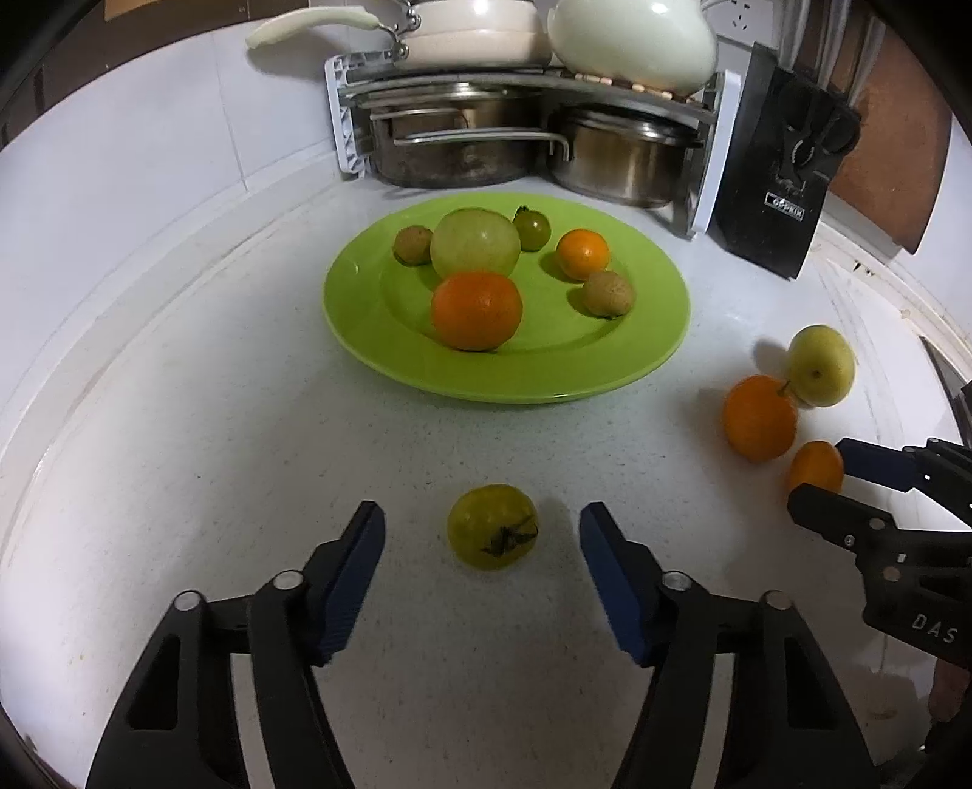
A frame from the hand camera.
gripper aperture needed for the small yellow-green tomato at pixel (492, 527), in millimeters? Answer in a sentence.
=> In reality, the small yellow-green tomato at pixel (492, 527) is 29 mm wide.
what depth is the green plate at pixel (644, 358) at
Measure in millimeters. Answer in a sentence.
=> The green plate at pixel (644, 358) appears at a camera distance of 159 mm.
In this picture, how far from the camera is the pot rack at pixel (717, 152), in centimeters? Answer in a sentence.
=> Measured from the camera, the pot rack at pixel (717, 152) is 19 cm away.
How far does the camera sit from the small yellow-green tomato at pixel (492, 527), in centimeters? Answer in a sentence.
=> Seen from the camera, the small yellow-green tomato at pixel (492, 527) lies at a depth of 11 cm.
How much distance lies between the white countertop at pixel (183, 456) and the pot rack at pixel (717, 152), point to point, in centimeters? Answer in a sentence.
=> A string stretched from the white countertop at pixel (183, 456) to the pot rack at pixel (717, 152) would measure 41 cm.
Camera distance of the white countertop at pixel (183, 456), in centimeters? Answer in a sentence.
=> The range from the camera to the white countertop at pixel (183, 456) is 15 cm.
